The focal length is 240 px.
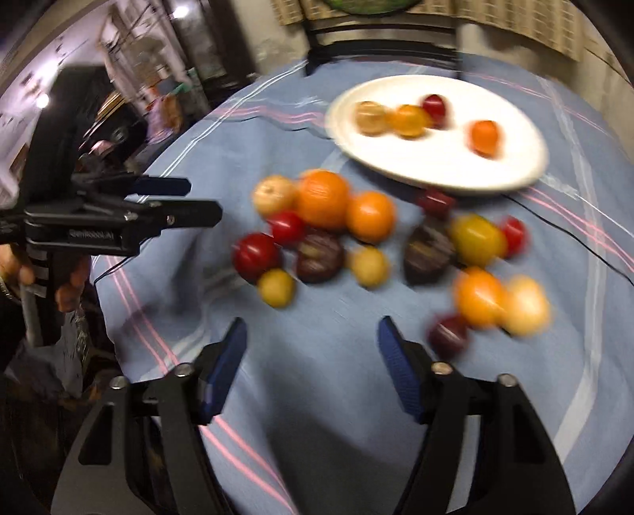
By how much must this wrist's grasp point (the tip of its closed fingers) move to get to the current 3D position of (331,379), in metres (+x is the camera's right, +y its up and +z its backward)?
(0.010, -0.040, -0.012)

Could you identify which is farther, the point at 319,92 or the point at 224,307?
the point at 319,92

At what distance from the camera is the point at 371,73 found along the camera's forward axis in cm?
35.5

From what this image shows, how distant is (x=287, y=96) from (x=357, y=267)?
15.27 inches

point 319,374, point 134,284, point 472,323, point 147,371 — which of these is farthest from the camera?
point 134,284

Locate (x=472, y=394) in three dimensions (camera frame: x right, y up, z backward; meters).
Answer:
(0.056, -0.048, -0.062)

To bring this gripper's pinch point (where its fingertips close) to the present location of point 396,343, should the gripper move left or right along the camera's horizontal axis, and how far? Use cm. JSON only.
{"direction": "right", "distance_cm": 3.3}

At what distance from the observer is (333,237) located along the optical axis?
0.572ft

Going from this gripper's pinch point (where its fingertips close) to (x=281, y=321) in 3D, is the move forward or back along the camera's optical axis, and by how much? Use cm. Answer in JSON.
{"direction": "forward", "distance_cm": 4.1}

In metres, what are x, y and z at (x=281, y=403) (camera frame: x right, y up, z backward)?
(-0.022, -0.095, -0.139)

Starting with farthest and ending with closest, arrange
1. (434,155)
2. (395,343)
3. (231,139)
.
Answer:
(231,139) → (434,155) → (395,343)

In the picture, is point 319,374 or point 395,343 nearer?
point 395,343

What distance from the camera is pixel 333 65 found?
43.2cm

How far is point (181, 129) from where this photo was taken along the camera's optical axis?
155.5cm

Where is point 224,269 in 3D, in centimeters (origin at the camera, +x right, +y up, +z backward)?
(-8.0, -1.0, -20.6)

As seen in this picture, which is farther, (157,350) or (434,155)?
(434,155)

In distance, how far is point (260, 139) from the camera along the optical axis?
0.30m

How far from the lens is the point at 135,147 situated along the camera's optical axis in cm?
304.7

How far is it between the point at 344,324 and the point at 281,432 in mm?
86

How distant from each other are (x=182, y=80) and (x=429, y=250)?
2.18 m

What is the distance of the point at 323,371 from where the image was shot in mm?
145

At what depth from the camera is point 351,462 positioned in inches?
4.27

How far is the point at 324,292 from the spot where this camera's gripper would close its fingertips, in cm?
4.7

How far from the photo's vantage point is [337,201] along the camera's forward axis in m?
0.16

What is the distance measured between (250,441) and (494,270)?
0.21 meters

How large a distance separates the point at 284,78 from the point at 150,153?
1664mm

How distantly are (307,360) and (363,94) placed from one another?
0.32 m
